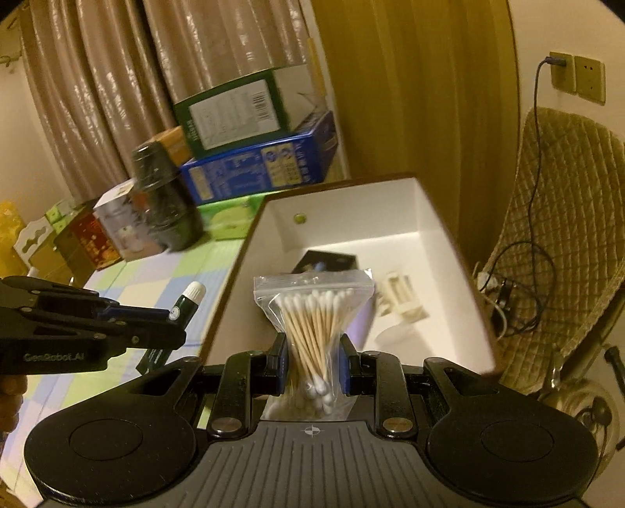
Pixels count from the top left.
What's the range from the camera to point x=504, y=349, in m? 0.61
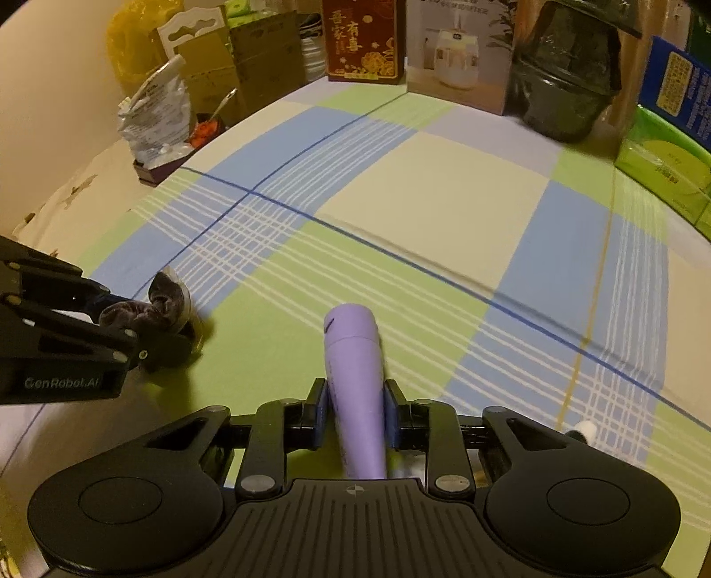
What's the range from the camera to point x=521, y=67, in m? 0.27
